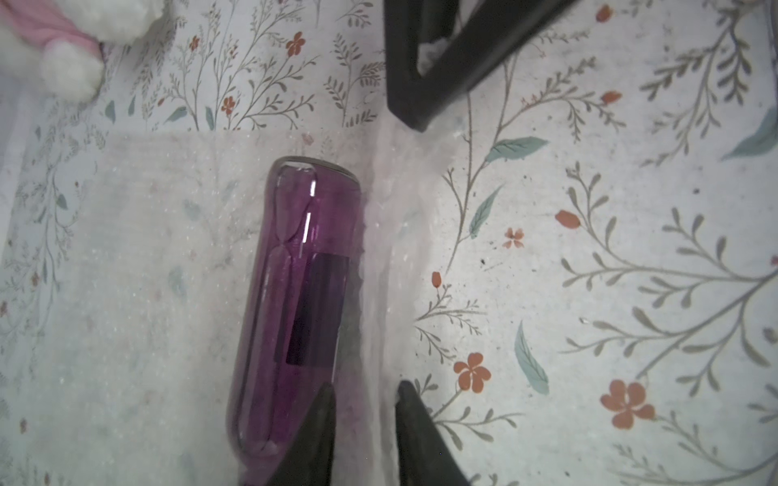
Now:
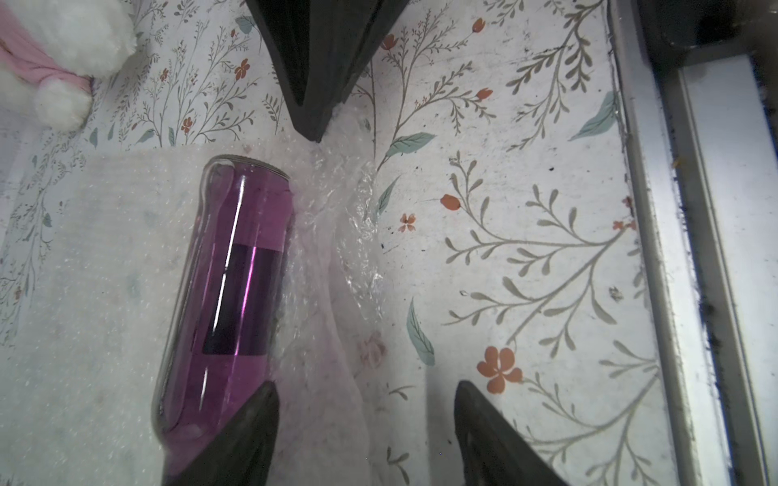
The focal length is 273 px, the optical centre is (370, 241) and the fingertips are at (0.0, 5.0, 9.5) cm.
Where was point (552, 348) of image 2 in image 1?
[692, 387]
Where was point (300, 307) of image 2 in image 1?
[380, 320]
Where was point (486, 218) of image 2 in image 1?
[612, 241]
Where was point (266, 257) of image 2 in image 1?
[341, 265]
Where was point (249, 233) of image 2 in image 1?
[327, 241]
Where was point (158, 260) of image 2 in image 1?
[206, 258]
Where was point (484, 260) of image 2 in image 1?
[610, 286]
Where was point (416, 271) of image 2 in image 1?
[525, 293]
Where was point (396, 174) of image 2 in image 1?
[498, 182]
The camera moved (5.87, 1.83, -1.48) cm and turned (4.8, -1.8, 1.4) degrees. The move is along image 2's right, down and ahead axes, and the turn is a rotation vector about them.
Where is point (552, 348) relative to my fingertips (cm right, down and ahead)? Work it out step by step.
Same point in image 1: (692, 387)
Lens distortion: small
With the camera's turn undone = (692, 387) rotated by (-4.8, 1.8, -1.4) degrees = (735, 416)
Parallax in x = 735 - 552 = 183 px
Pixels from centre = 735 - 370 = 365 px
Depth = (focal length * move right - pixels from centre * move ahead) / parallax = (273 * 5.87 - 365 * (-1.48)) / 183 = (1602.51 - (-540.2)) / 183 = 2142.71 / 183 = 11.7 cm
Right of the camera ≈ 7.9 cm
Down from the camera ≈ 4.4 cm
From the fingertips = (right, down, depth) - fingertips = (7.9, 4.4, 11.7) - (0.0, 5.0, 9.5) = (7.9, -0.6, 2.2) cm
Would the fingertips close on that exact spot? no
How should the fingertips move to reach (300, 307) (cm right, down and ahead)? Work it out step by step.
Same point in image 1: (380, 320)
Lens distortion: small
With the camera's turn undone = (380, 320) rotated by (-4.8, 1.8, -1.4) degrees = (391, 345)
Parallax in x = 391 - 300 = 91 px
Pixels from centre = 391 - 370 = 21 px
Depth = (focal length * move right - pixels from centre * move ahead) / parallax = (273 * 5.87 - 21 * (-1.48)) / 91 = (1602.51 - (-31.08)) / 91 = 1633.59 / 91 = 18.0 cm
Right of the camera ≈ -4.6 cm
Down from the camera ≈ 4.1 cm
From the fingertips = (right, down, depth) - fingertips = (-4.6, 4.1, 18.0) - (0.0, 5.0, 9.5) = (-4.6, -0.9, 8.5) cm
Would the fingertips close on that exact spot? no
